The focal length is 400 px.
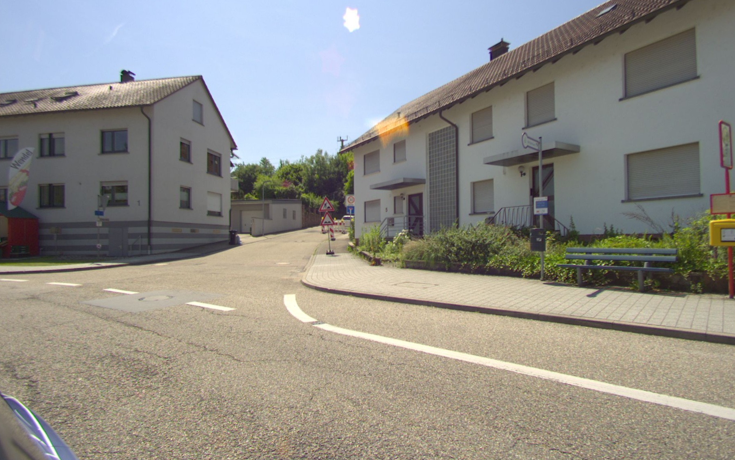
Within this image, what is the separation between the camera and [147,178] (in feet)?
69.9

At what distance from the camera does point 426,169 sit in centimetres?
1891

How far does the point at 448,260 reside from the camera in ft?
39.0

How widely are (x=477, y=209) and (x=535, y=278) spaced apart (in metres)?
6.73

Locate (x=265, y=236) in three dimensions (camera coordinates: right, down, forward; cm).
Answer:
(-908, 55, 3569)

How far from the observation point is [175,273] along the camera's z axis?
14.2 meters

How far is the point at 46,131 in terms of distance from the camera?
22314 mm

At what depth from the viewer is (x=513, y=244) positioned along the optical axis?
1224 cm

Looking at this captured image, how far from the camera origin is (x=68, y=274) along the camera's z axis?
1497 centimetres

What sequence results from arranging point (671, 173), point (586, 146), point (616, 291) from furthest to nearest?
point (586, 146) > point (671, 173) > point (616, 291)

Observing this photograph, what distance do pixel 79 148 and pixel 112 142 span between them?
6.27ft

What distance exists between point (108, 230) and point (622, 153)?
2337cm

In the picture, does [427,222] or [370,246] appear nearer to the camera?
[370,246]

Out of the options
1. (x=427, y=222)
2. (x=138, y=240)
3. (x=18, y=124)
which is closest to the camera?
(x=427, y=222)

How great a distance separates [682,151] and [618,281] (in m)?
4.32

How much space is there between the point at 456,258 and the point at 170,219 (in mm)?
17369

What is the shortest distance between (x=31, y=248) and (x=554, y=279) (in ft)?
83.0

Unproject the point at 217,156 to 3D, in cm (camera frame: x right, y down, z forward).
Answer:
(-1048, -496, 2808)

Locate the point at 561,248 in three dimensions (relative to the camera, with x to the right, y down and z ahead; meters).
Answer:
(5.10, 0.48, 10.70)

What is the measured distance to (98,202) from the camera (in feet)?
71.2

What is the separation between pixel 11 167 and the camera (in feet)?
74.4

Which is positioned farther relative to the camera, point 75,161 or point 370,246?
point 75,161
